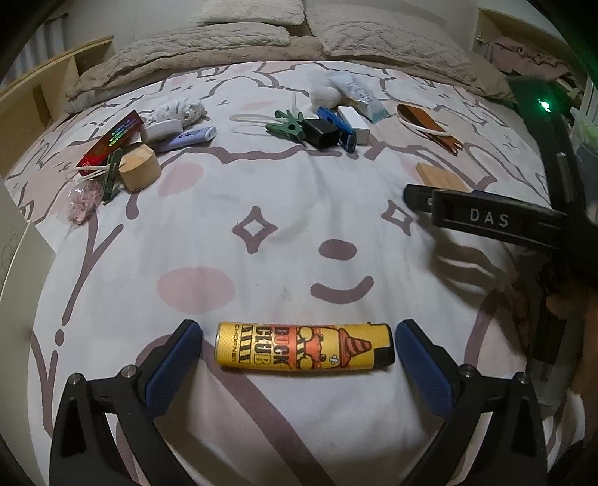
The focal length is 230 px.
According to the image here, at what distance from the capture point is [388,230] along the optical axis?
13.9 centimetres

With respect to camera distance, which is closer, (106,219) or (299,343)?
(299,343)

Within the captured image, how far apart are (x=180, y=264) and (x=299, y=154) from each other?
131 millimetres

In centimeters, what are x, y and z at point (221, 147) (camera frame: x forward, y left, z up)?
(19.3, 7.1, 10.4)

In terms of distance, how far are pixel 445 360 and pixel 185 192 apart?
19.2cm

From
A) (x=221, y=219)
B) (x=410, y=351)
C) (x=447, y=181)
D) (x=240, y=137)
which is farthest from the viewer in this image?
(x=240, y=137)

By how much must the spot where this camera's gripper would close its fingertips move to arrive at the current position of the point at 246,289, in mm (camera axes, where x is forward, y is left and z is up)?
(-16, 25, 18)

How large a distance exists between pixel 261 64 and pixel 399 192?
524 millimetres

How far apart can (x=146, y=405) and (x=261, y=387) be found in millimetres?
50

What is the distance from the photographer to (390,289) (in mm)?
115

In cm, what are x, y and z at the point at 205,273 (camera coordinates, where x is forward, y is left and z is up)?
(12.0, 5.0, -0.9)

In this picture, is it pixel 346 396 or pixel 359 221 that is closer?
pixel 346 396

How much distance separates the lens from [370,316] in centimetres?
10.7

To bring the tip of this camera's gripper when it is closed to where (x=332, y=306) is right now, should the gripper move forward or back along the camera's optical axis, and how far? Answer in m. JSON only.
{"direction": "back", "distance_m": 0.020}

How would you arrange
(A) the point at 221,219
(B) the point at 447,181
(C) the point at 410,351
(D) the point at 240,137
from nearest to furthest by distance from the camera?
1. (C) the point at 410,351
2. (A) the point at 221,219
3. (B) the point at 447,181
4. (D) the point at 240,137

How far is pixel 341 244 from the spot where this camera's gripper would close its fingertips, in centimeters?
4.9

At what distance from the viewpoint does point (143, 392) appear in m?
0.054

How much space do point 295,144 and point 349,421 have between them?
8.26 inches

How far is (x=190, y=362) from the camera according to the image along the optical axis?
0.087m

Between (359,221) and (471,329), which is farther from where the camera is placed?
(359,221)

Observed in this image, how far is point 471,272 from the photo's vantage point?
0.396 feet

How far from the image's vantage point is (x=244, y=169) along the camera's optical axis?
171 millimetres

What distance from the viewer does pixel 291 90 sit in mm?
292

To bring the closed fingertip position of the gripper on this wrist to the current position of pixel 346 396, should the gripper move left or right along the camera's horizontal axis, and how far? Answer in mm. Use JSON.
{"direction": "right", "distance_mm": 22}

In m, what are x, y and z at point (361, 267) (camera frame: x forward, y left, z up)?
(0.123, -0.035, -0.006)

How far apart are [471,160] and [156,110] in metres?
0.416

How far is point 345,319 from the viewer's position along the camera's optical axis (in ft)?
0.348
